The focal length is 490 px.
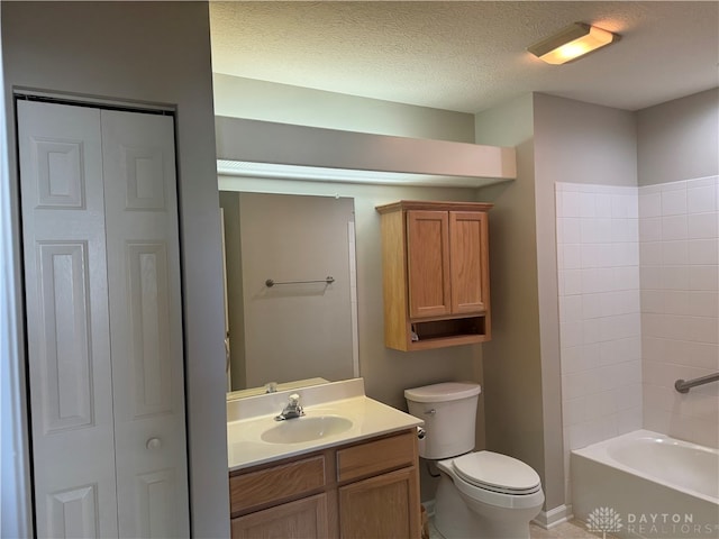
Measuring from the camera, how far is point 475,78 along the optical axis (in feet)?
8.41

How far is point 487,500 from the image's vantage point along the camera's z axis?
242 cm

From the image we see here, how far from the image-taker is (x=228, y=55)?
85.4 inches

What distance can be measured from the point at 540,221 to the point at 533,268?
0.92 feet

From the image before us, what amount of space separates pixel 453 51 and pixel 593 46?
0.61 meters

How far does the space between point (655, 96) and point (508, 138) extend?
905 millimetres

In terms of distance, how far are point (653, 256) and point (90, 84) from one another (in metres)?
3.25

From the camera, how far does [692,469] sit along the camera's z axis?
288cm

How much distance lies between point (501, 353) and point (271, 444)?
166 cm

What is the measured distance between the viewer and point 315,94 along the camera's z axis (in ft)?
8.64

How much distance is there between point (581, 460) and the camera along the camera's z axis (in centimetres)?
290

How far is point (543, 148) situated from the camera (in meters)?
2.85

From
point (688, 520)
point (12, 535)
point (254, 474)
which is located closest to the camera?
point (12, 535)

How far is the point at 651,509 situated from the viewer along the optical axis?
259 cm

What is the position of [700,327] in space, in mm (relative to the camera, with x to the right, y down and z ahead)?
(2060, 350, 2936)

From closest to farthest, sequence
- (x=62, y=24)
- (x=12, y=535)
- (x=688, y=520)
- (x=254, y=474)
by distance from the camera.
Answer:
1. (x=12, y=535)
2. (x=62, y=24)
3. (x=254, y=474)
4. (x=688, y=520)

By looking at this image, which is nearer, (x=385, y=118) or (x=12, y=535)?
(x=12, y=535)

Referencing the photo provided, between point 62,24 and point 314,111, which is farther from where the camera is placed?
point 314,111

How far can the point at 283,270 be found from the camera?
254 cm

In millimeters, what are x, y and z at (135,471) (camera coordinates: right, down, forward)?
(-753, 677, 1632)

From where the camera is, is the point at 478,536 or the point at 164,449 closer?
the point at 164,449

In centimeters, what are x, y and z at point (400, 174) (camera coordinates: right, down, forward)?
(22, -52, 264)

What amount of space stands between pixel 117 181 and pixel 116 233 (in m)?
0.17
